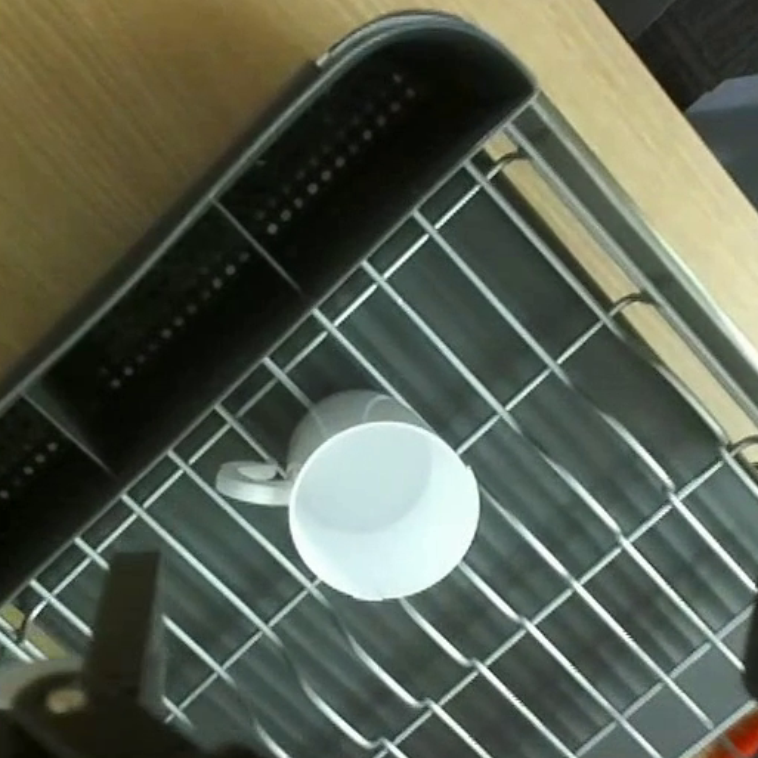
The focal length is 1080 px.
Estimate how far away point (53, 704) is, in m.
0.11
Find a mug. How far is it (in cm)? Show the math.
Pixel: (381, 510)
Opposite edges: (309, 570), (434, 433)
Apparent span = √((434 - 309)² + (570 - 433)²) = 185 px
True span ≈ 7.3 cm
Depth = focal length · true span / apparent span = 1080 · 7.3 / 185 = 42.6 cm
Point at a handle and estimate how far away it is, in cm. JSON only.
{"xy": [241, 482], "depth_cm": 43.2}
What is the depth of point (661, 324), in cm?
49.6
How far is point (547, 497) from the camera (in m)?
0.53
